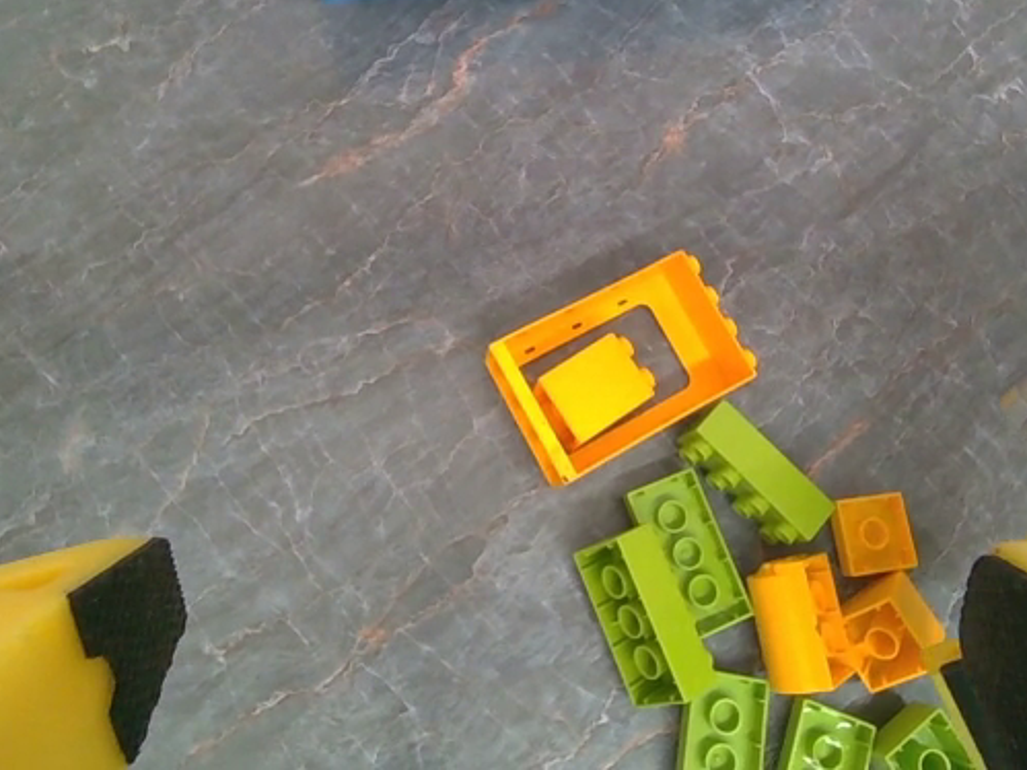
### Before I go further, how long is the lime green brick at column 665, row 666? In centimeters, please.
Along its longest axis, the lime green brick at column 665, row 666 measures 6.3 centimeters.

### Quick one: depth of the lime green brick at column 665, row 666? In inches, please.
The estimated depth of the lime green brick at column 665, row 666 from the camera is 12.0 inches.

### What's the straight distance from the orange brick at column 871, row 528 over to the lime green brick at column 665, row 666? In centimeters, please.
The Euclidean distance from the orange brick at column 871, row 528 to the lime green brick at column 665, row 666 measures 11.4 centimeters.

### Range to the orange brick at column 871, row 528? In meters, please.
The z-distance from the camera to the orange brick at column 871, row 528 is 0.352 meters.

